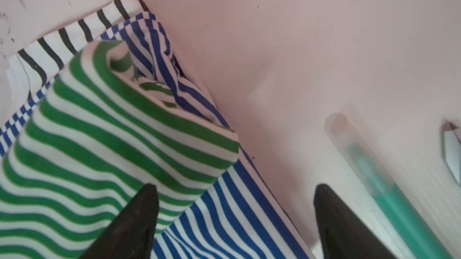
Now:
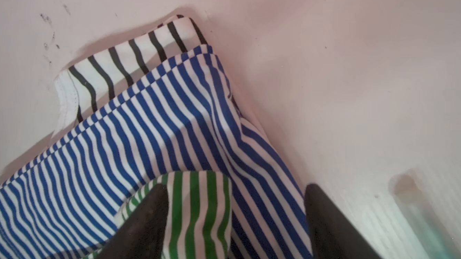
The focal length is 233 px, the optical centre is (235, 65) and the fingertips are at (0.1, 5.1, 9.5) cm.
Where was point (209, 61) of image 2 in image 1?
[150, 24]
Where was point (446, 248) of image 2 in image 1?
[378, 174]
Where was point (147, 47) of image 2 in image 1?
[96, 25]
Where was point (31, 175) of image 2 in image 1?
out of view
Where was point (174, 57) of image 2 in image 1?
[117, 25]
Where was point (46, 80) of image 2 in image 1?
out of view
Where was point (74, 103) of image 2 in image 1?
[24, 89]
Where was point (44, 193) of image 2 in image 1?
out of view
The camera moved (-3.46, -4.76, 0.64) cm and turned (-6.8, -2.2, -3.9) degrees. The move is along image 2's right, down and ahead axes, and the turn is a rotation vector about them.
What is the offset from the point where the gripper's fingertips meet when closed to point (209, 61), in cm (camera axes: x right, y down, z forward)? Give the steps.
Match in image 1: (150, 24)
Lens distortion: small
Without the rotation = (150, 24) rotated by (6.8, 2.2, 3.9) degrees = (162, -10)
Parallax in y = -10 - 61 = -71 px
Pixels from centre = -10 - 65 = -75 px
Depth = (focal length · move down - pixels from centre · move ahead) / parallax = (233 · (-4.76) - (-75) · 0.64) / (-71) = (-1109.08 - (-48)) / (-71) = -1061.08 / (-71) = 14.9 cm
Right of the camera = (x - centre x) · depth / focal length = (209 - 235) · 14.9 / 233 = -1.7 cm
Down from the camera = (y - centre y) · depth / focal length = (61 - 65) · 14.9 / 233 = -0.3 cm
Offset = (right, down, depth) - fingertips = (-1.7, -0.3, 14.9) - (0.1, 5.1, 9.5) = (-1.8, -5.4, 5.4) cm
Between the fingers? no
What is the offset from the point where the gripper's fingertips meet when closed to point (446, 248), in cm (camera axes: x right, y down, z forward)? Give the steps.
Match in image 1: (378, 174)
Lens distortion: small
Without the rotation = (378, 174) rotated by (6.8, 2.2, 3.9) degrees = (376, 153)
Parallax in y = 153 - 248 = -95 px
Pixels from centre = 153 - 65 = 88 px
Depth = (focal length · move down - pixels from centre · move ahead) / parallax = (233 · (-4.76) - 88 · 0.64) / (-95) = (-1109.08 - 56.32) / (-95) = -1165.4 / (-95) = 12.3 cm
Right of the camera ≈ 11.3 cm
Down from the camera ≈ 9.1 cm
Offset = (right, down, depth) - fingertips = (11.3, 9.1, 12.3) - (0.1, 5.1, 9.5) = (11.2, 4.0, 2.8) cm
Between the fingers? no
